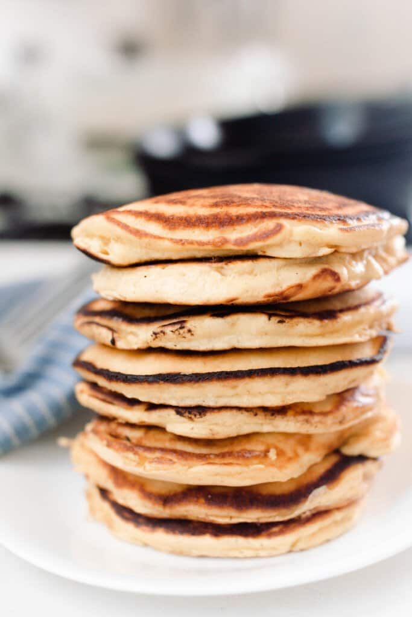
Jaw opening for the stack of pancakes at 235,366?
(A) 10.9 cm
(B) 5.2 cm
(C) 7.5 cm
(A) 10.9 cm
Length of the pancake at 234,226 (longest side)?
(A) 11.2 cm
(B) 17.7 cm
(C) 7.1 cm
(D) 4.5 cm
(A) 11.2 cm
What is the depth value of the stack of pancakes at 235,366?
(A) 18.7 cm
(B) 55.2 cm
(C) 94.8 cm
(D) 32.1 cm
(D) 32.1 cm
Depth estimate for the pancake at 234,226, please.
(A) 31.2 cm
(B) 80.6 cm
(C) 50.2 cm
(A) 31.2 cm
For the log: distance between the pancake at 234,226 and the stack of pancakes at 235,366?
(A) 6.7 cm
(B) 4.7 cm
(B) 4.7 cm
